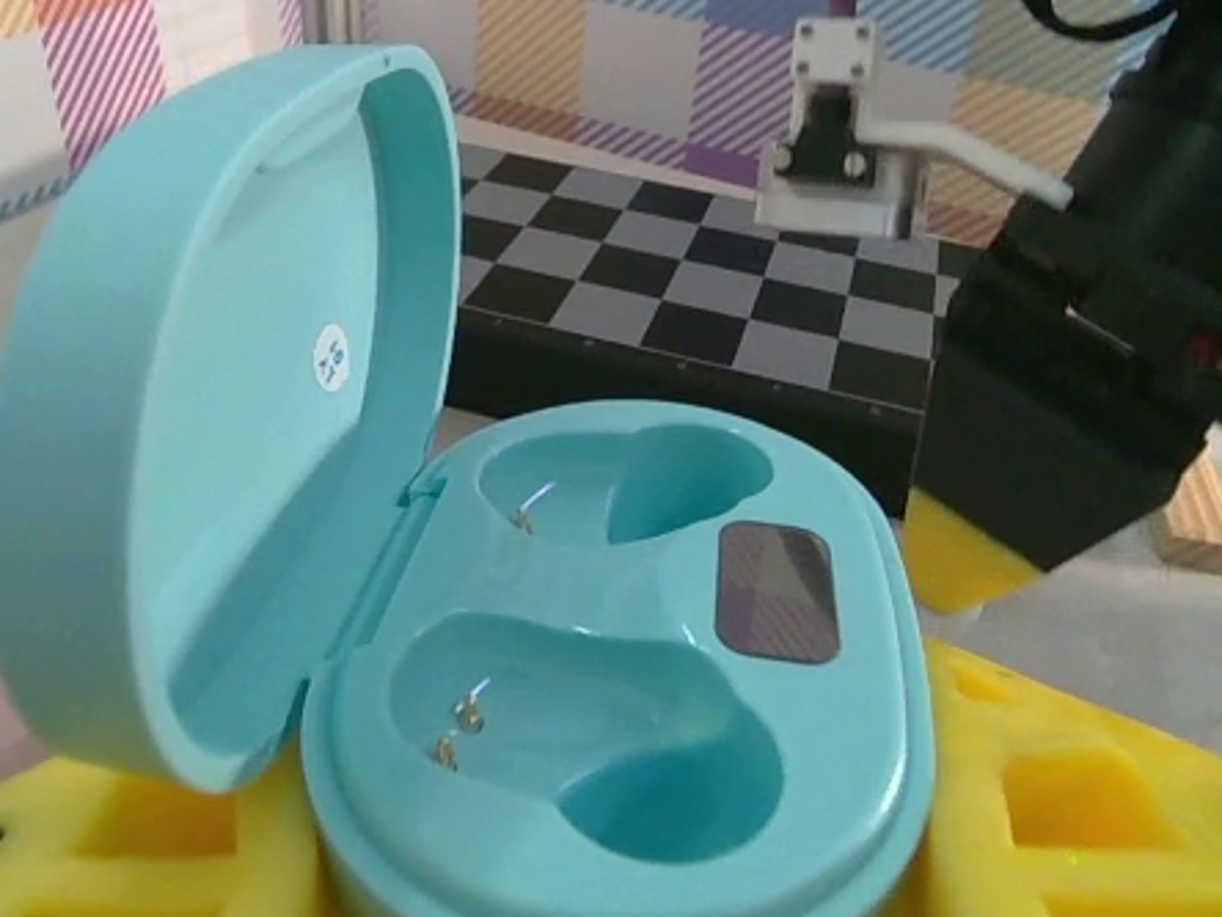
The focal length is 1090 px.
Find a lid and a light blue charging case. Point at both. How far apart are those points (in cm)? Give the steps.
Lid: pixel (227, 359), depth ≈ 7.2 cm
Light blue charging case: pixel (502, 629), depth ≈ 7.1 cm
Gap in the image plane ≈ 2.6 cm
Depth gap = 7.2 - 7.1 = 0.1 cm
Total distance = √(gap in the image plane² + depth gap²) = √(2.6² + 0.1²) = 2.6 cm
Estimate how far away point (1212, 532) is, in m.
0.420
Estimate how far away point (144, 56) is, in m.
0.691
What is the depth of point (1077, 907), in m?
0.055
